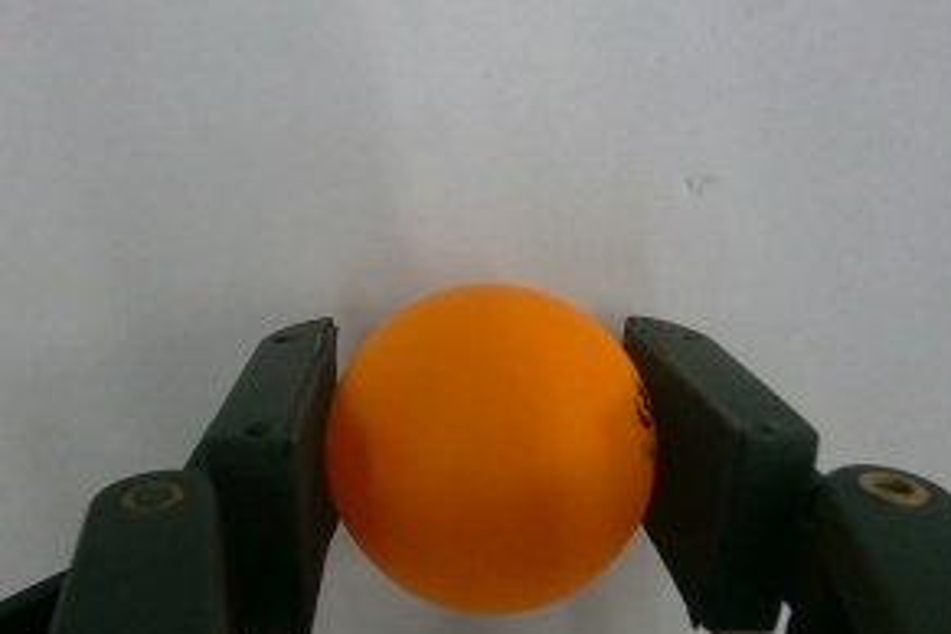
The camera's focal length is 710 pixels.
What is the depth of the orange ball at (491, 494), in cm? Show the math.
Real size: about 3.8 cm
Edges: (491, 285), (491, 612)
Size in the image = 612 - 285 = 327 px
Depth = focal length * real size / size in the image = 710 * 3.8 / 327 = 8.3 cm
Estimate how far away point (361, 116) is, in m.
0.104
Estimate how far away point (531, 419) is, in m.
0.077
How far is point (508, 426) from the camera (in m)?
0.077
